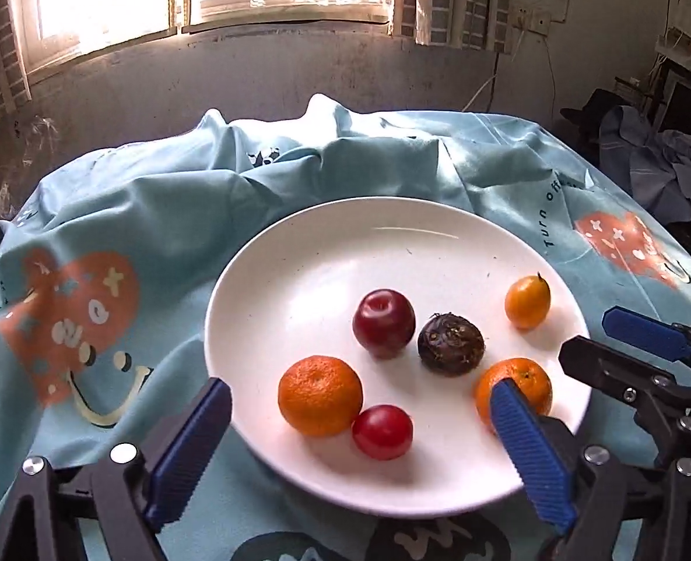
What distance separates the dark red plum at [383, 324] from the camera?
approximately 20.7 centimeters

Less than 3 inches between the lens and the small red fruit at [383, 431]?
no

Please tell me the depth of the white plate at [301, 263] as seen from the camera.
approximately 27.7 centimeters

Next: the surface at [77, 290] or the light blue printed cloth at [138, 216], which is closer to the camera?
the surface at [77, 290]

